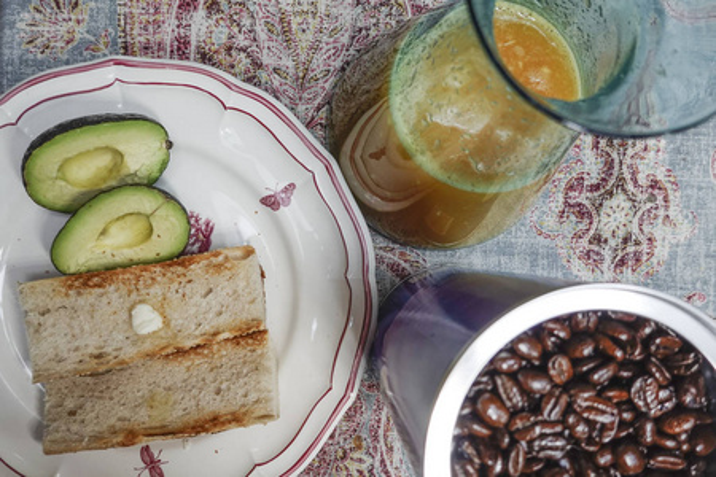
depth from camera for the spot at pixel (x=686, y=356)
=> 49.3 cm.
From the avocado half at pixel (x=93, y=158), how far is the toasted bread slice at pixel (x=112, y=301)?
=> 8.9 cm.
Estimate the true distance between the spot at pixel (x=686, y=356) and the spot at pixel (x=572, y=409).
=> 6.0 cm.
